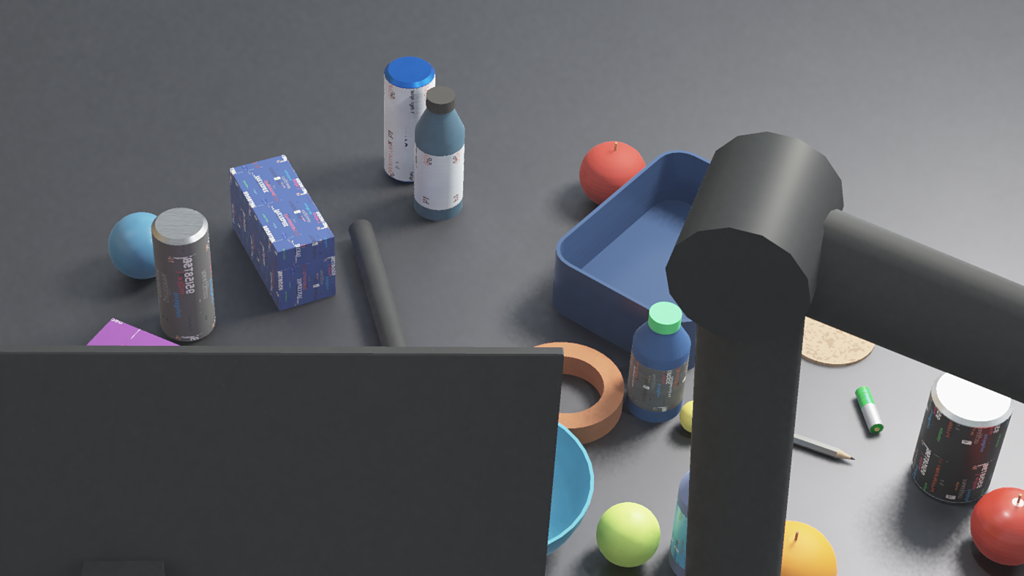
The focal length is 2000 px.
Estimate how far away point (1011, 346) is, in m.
1.133
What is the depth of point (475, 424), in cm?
132.2
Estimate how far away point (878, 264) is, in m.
1.118
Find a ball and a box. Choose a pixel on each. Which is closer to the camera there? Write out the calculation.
Ball: pixel (627, 534), depth ≈ 173.8 cm
Box: pixel (282, 232), depth ≈ 196.2 cm
Depths: 173.8 < 196.2
Answer: ball
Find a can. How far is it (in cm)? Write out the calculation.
Pixel: (183, 274)
Edge pixels: (156, 277), (211, 271)
Apparent span = √((211 − 156)² + (277 − 271)²) = 55 px
Actual span ≈ 5.2 cm
Distance = focal length × actual span ÷ apparent span = 2000 × 5.2 ÷ 55 = 189.1 cm
